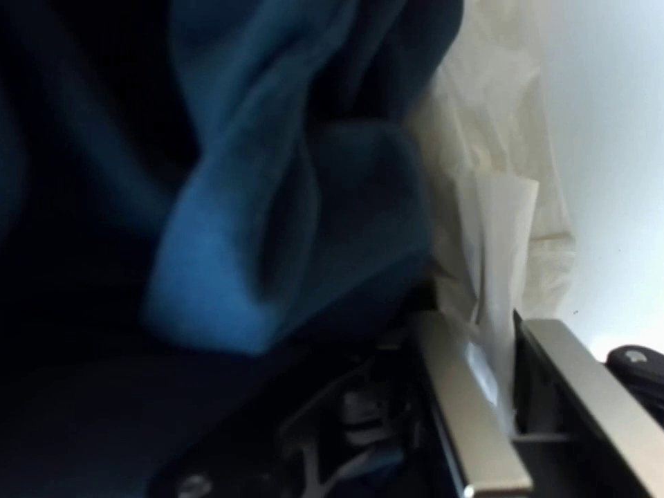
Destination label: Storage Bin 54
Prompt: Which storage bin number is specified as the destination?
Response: The specified destination is storage bin 54.

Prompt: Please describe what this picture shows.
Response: A gripper with two metallic-faced jaws has a crumpled, whitish, translucent material between them, beside dark blue fabric and above a pale surface.

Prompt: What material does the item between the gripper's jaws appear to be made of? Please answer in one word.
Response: Plastic

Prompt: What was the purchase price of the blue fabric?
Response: The photo cannot show that.

Prompt: Would you say the white plastic bag at pixel [502, 229] sits under 200mm away from the camera? Return a boolean.
Response: True

